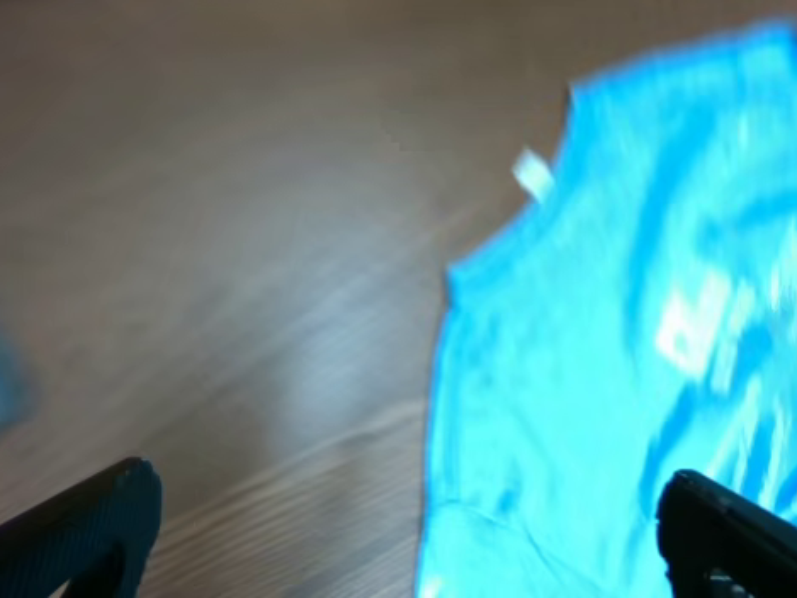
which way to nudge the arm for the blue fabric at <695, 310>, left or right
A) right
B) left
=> A
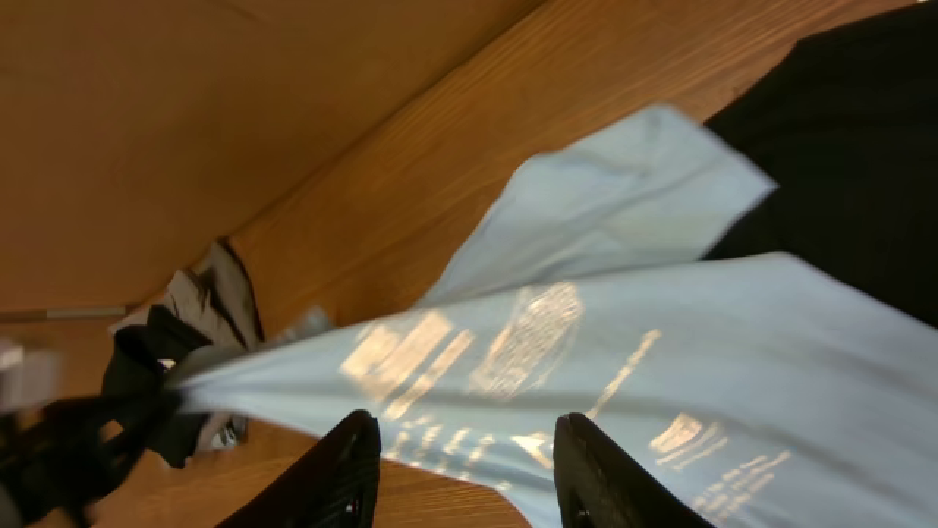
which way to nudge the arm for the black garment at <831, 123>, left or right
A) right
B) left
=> A
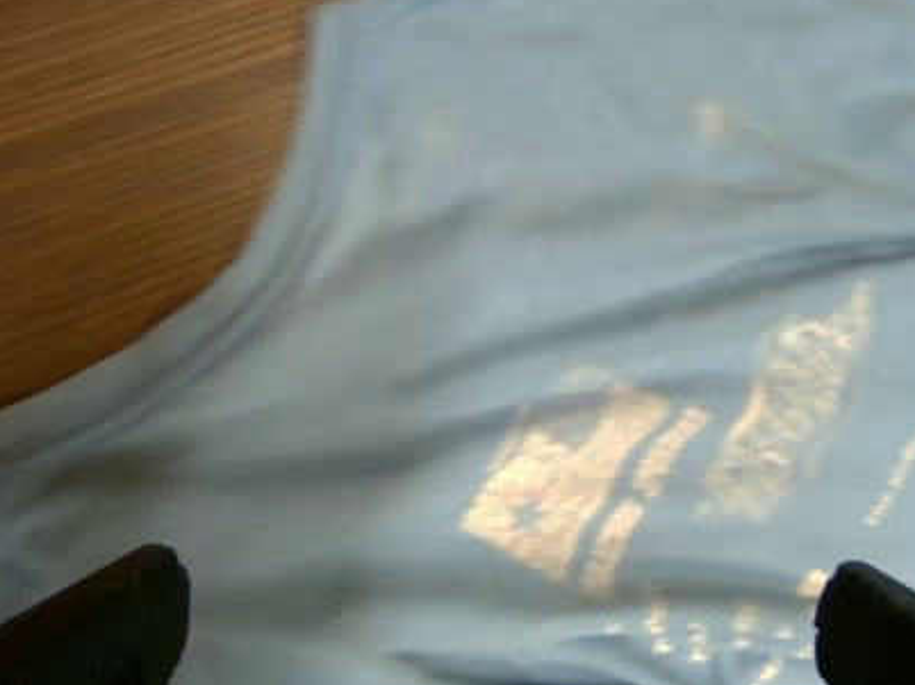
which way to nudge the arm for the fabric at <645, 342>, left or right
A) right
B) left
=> A
